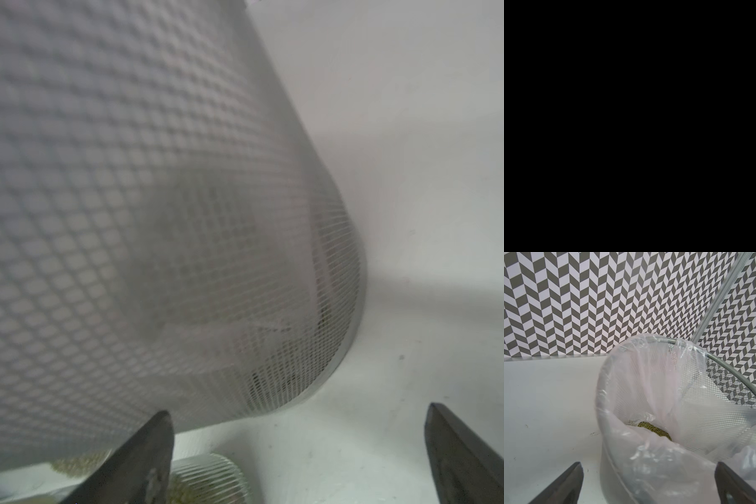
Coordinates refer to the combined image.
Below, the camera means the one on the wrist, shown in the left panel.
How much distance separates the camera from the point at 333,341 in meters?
0.172

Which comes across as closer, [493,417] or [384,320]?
[493,417]

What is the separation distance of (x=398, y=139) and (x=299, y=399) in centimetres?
19.8

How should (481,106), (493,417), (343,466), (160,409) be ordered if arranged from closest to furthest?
(160,409)
(493,417)
(343,466)
(481,106)

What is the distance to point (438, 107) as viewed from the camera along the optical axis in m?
0.209

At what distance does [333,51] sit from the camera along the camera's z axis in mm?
300

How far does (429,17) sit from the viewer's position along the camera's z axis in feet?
0.812

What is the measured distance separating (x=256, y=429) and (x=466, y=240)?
180 millimetres

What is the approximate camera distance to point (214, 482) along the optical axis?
18.9cm

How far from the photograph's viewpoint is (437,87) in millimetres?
216

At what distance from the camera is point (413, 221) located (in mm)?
186

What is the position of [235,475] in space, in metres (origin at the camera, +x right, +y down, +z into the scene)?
(-0.010, 0.141, 0.188)

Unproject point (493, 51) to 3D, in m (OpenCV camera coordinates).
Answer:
(0.182, -0.141, 0.201)

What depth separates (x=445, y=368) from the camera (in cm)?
14.5

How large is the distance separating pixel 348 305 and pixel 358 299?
0.040 feet

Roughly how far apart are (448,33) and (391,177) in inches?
5.31

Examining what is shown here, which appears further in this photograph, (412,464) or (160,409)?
(412,464)
